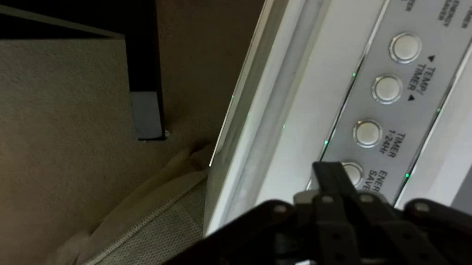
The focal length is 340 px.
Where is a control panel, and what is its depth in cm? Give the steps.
Position in the image: (394, 114)
Endpoints: (364, 51), (450, 89)
Span in the image = √((450 − 364)² + (89 − 51)²) = 94 px
True span ≈ 4.7 cm
Distance = focal length × true span ÷ span in the image = 340 × 4.7 ÷ 94 = 17.0 cm
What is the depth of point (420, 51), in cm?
17.4
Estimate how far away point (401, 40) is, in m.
0.17
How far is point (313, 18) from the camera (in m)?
0.20
